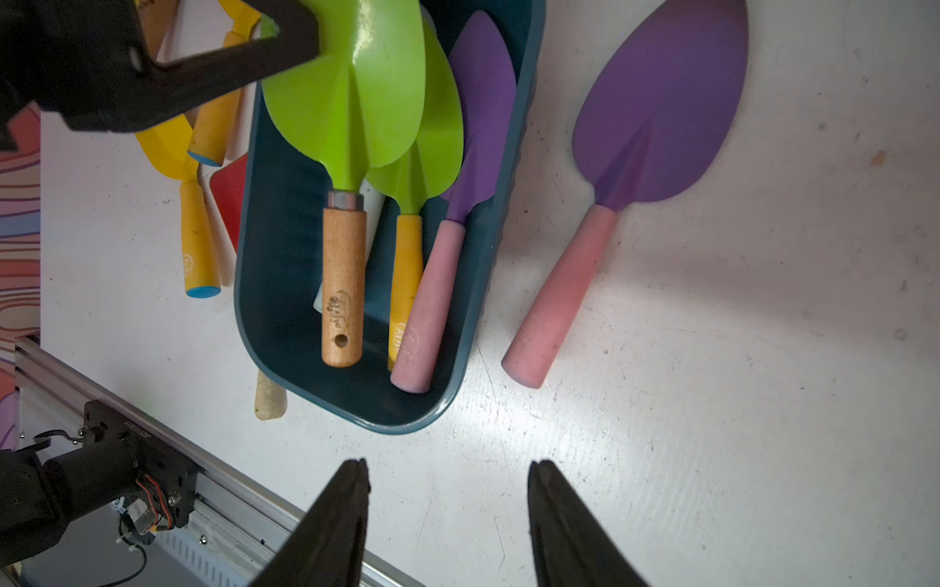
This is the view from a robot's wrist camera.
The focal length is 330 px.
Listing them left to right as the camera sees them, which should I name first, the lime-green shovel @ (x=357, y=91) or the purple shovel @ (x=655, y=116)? The lime-green shovel
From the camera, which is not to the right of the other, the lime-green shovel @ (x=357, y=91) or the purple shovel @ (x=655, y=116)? The lime-green shovel
